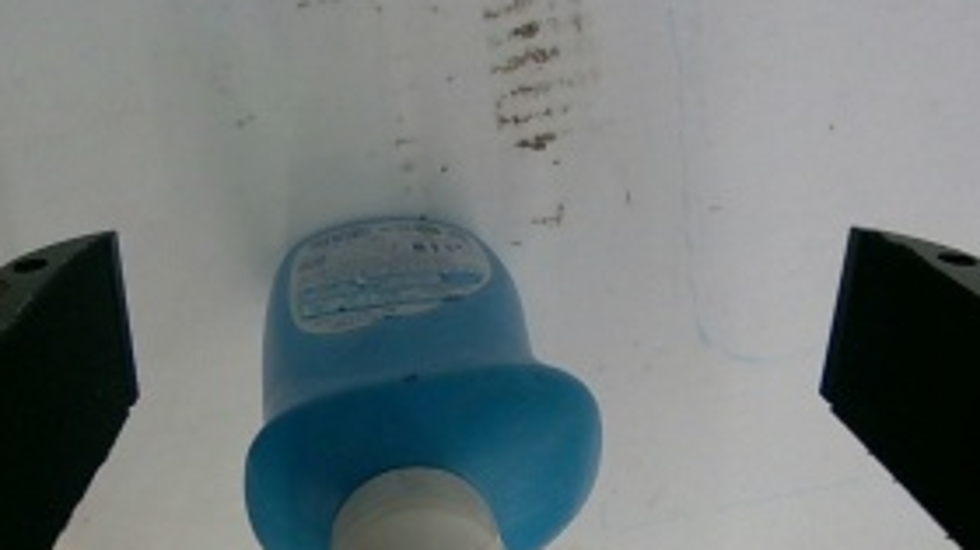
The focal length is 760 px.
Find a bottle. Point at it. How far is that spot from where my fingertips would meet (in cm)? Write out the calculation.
Where the fingertips would meet: at (454, 270), depth ≈ 11.2 cm
Bottle: at (425, 457), depth ≈ 16.0 cm
Forward = object depth − fingertip depth = 16.0 − 11.2 = 4.8 cm
Right of the fingertips ≈ -0.2 cm
Down from the fingertips ≈ 4.3 cm
Straight-line distance = √(forward² + right² + down²) = √(4.8² + (-0.2)² + 4.3²) = 6.4 cm
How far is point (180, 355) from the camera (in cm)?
32.3
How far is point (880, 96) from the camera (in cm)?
32.1
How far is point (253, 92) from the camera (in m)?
0.302
